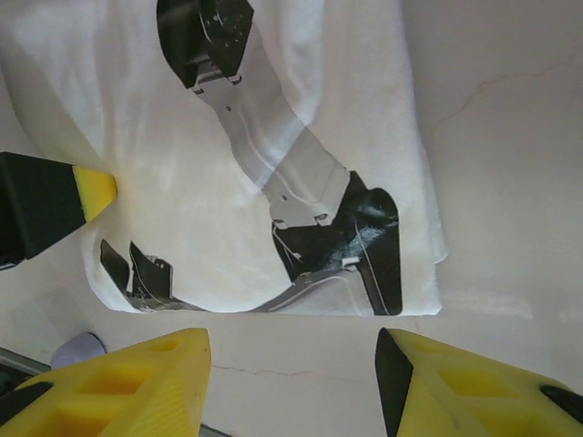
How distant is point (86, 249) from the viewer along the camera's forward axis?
27.2cm

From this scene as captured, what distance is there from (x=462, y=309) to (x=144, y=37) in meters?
0.227

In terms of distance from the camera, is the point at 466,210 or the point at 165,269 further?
the point at 165,269

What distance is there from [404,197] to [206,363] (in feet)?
0.376

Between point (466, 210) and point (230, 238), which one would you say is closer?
point (466, 210)

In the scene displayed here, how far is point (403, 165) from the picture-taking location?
0.161 m

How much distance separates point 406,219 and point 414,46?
0.263 ft

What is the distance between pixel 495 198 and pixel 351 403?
159mm

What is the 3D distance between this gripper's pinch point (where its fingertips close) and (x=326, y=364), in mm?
157

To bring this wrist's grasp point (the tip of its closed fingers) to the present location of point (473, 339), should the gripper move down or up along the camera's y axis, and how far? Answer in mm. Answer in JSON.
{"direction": "down", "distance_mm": 31}

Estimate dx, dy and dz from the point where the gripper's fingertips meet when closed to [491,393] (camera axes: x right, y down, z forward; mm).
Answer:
(37, 0, -26)

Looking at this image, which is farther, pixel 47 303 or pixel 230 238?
pixel 47 303

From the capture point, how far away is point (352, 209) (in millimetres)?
172

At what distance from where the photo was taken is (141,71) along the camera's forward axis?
20.3 centimetres

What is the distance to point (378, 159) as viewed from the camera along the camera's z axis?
163 millimetres

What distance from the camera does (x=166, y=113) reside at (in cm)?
20.2

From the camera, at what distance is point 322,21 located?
155 mm

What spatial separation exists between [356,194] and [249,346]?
152mm

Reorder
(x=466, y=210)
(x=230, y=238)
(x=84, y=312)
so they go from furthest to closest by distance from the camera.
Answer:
(x=84, y=312)
(x=230, y=238)
(x=466, y=210)

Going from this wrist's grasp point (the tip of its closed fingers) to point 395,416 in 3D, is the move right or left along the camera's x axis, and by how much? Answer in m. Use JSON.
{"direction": "right", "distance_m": 0.022}

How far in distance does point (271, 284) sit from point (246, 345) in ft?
0.280

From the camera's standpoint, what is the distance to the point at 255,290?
0.678ft

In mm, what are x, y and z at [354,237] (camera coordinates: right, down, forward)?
(32, 9, 175)

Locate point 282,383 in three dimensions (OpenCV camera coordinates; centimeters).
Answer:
(-0.5, 11.9, 25.7)

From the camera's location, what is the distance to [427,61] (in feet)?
0.537

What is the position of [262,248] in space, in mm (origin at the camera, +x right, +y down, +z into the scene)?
(-15, 17, 196)

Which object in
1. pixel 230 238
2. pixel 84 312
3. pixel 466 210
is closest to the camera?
pixel 466 210
